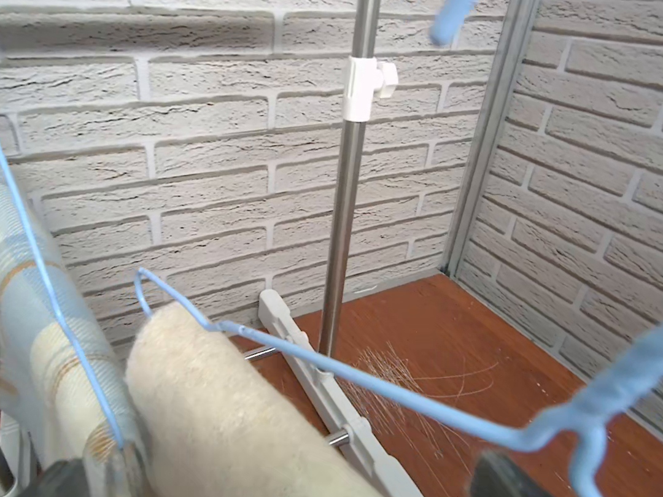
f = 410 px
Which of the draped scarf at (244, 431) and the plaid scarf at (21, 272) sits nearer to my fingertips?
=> the draped scarf
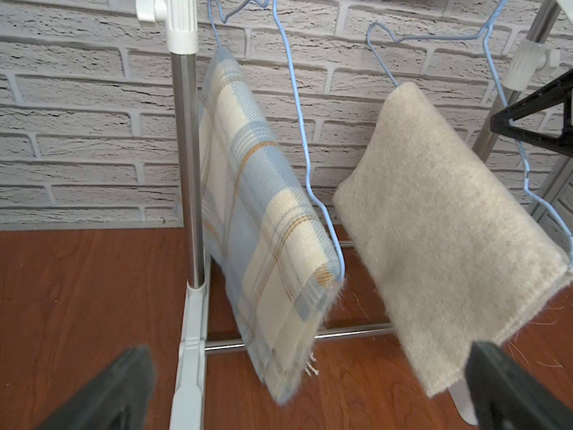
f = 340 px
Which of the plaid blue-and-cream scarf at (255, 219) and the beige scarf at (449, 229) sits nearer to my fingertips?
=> the plaid blue-and-cream scarf
